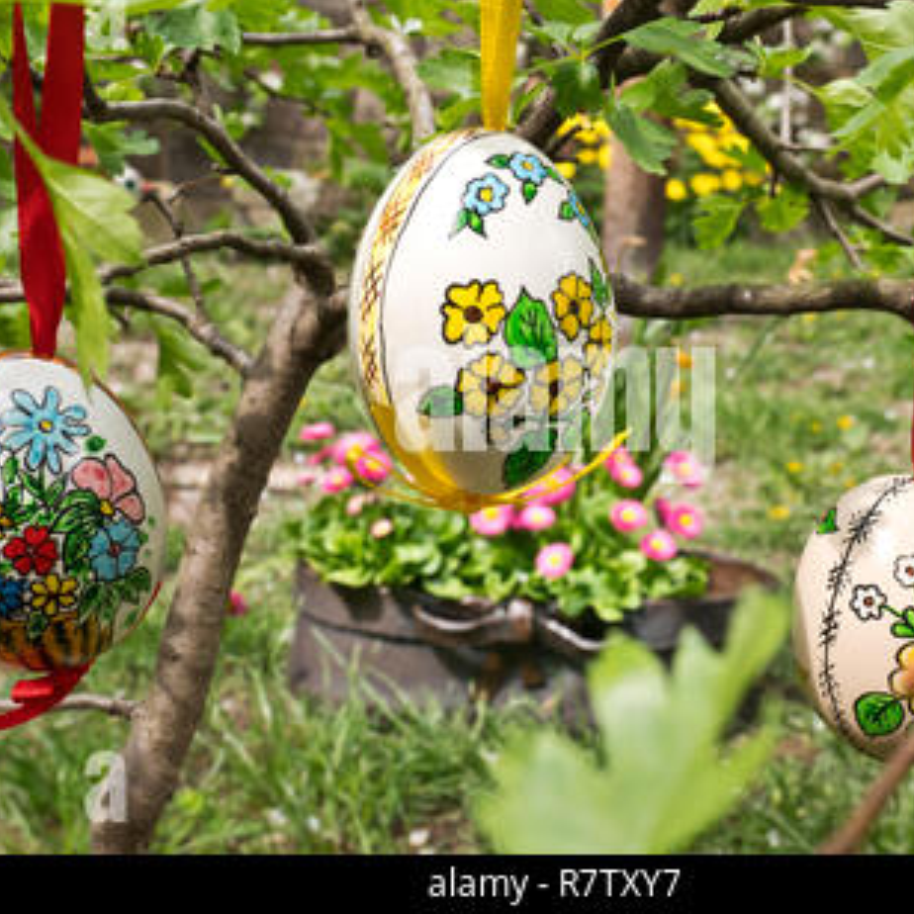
Exceeds 2cm in width: the painted easter egg at <479, 316>? Format: JSON
=> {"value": true}
whats closer to the camera the tree trunk at <218, 565> or the red ribbon at <54, 146>
Format: JSON
=> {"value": "red ribbon"}
What is the distance between the camera and the white egg with floral pattern at <34, 514> in cm? Roughly is fine. Format: JSON
=> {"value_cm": 45}
